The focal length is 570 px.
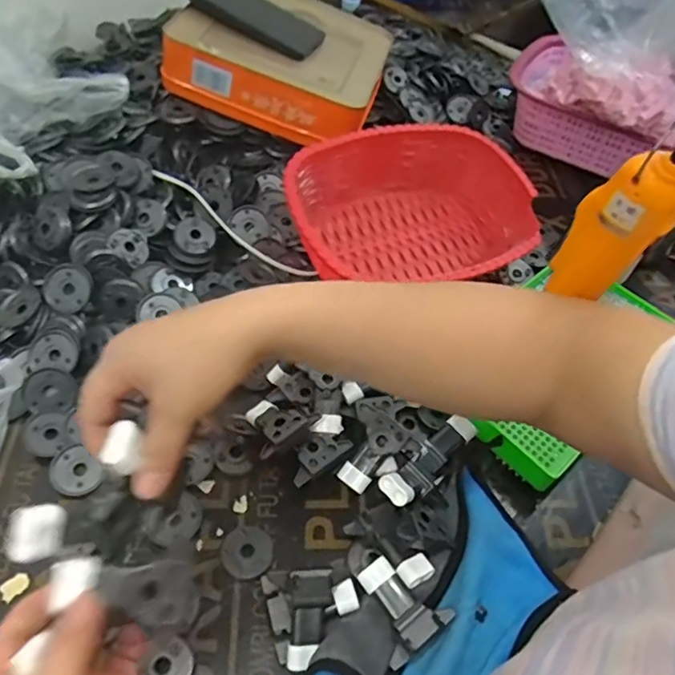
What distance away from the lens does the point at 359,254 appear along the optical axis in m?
0.604

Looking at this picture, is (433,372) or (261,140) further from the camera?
(261,140)

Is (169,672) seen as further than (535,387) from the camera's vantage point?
Yes

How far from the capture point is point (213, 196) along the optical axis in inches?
23.02

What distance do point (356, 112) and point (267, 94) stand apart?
0.100 metres

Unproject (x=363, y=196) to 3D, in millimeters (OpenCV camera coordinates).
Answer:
(30, -160, 647)

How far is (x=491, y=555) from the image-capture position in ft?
1.430

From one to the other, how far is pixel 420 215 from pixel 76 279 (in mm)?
373

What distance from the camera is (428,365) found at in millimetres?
334

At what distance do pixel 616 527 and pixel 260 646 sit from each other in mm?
310

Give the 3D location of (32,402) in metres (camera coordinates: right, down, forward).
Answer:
(-0.259, 0.055, 0.483)

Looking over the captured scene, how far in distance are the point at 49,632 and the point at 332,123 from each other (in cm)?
54.3

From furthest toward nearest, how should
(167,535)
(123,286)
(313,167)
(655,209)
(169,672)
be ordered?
(313,167) → (123,286) → (167,535) → (169,672) → (655,209)

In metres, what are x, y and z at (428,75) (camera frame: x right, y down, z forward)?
(0.131, -0.377, 0.822)

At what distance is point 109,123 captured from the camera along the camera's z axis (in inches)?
23.58

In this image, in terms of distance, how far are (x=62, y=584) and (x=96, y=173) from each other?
1.332 ft

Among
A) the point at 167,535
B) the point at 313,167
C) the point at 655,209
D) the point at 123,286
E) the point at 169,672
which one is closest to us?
the point at 655,209

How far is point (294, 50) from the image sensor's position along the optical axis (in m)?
0.674

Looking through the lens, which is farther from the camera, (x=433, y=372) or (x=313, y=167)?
(x=313, y=167)

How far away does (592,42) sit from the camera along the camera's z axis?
73.4 cm

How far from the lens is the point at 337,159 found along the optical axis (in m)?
0.606

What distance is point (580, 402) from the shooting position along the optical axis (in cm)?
31.1

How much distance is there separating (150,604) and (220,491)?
17.0cm
